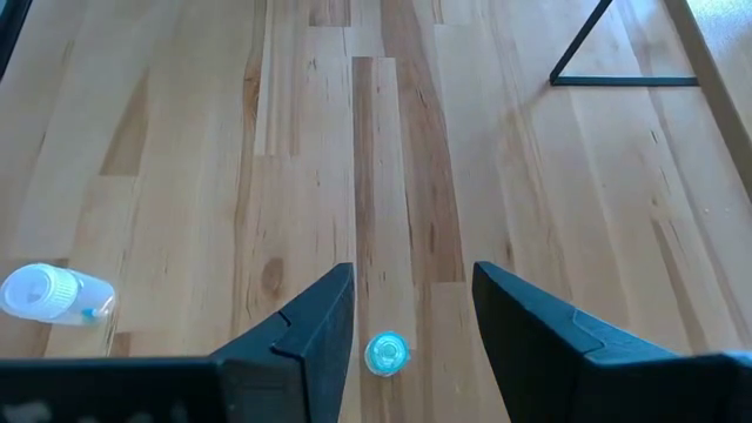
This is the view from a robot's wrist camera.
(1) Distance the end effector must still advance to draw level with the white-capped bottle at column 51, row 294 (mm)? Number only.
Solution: 98
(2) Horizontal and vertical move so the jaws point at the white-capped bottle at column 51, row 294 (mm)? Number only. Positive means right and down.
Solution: [-210, +70]
